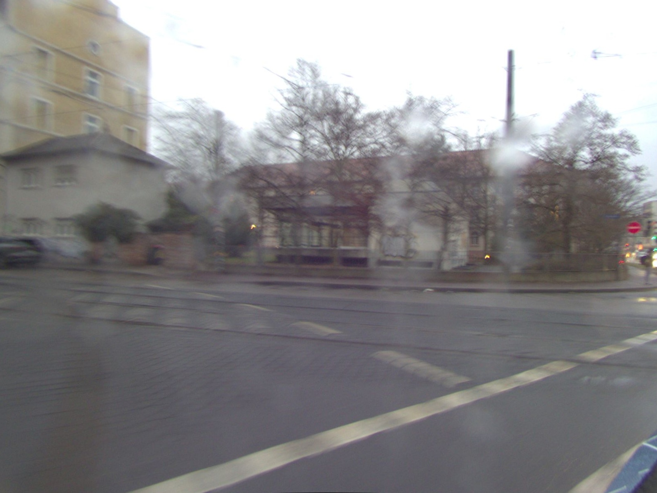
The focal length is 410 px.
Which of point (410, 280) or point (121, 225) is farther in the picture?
point (121, 225)

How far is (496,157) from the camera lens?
146ft

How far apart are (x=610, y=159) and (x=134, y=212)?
87.9ft

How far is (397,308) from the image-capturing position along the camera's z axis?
9745mm

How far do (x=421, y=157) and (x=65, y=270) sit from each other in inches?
711

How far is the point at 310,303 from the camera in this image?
10.4 meters

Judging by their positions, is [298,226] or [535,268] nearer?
[535,268]

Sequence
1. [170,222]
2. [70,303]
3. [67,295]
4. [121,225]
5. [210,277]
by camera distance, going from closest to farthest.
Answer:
[70,303]
[67,295]
[210,277]
[121,225]
[170,222]

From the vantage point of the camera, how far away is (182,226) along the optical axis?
24.1 metres

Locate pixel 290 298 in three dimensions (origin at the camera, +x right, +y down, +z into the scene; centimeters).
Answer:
(-104, 138, 1123)

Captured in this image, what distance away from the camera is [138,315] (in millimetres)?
8016

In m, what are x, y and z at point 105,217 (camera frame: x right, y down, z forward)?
(-12.46, -1.54, 22.73)

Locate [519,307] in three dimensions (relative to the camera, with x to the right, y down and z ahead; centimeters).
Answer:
(498, 152, 1067)

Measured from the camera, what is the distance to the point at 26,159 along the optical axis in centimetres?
2606

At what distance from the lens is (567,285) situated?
16.8 metres

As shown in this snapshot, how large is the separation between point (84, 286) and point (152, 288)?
6.60 ft

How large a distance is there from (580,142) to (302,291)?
15.7 meters

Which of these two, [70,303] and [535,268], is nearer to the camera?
[70,303]

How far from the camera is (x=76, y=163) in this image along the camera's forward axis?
949 inches

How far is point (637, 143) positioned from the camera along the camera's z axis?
59.3ft

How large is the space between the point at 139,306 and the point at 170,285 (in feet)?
15.7

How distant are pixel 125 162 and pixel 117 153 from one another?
3.78 ft

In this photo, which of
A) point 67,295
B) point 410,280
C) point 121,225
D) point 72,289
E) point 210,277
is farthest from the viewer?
point 121,225
